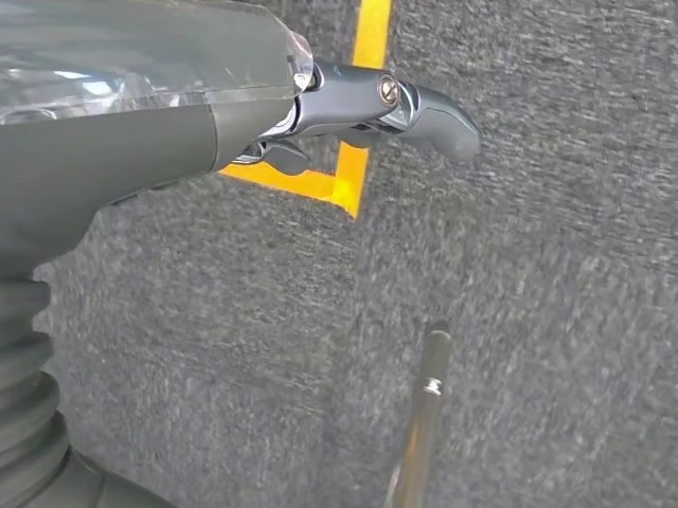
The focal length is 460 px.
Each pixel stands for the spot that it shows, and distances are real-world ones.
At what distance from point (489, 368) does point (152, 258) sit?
0.24 m

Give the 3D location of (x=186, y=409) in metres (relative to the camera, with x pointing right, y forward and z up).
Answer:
(-0.123, 0.378, -0.126)

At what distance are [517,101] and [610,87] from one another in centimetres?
4.2

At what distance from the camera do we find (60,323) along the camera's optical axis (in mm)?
390

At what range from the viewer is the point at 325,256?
0.29 metres

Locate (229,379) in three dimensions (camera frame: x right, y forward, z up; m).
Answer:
(-0.082, 0.350, -0.095)

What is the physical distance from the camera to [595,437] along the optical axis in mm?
269

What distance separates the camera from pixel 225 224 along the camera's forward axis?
30.3cm

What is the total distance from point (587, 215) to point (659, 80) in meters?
0.07

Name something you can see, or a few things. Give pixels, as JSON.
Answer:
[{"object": "table leg", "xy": [422, 413]}]

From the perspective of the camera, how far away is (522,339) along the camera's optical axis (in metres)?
0.26

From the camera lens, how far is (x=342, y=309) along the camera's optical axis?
296 mm

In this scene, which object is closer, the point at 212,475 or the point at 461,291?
the point at 461,291

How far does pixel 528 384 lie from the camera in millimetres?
272

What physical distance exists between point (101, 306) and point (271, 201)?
0.18 metres

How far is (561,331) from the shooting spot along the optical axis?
253 mm

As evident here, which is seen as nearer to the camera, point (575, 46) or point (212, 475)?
point (575, 46)

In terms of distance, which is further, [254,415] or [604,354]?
[254,415]
